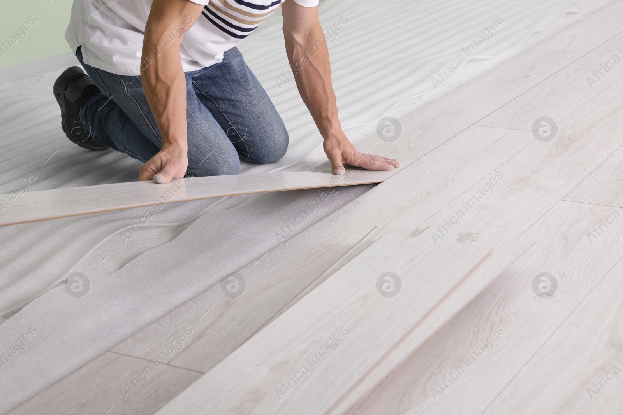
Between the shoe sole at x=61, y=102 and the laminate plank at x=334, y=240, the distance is 3.0 feet.
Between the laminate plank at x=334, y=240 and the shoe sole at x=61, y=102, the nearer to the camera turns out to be the laminate plank.
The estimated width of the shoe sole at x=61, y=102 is 0.4 feet.
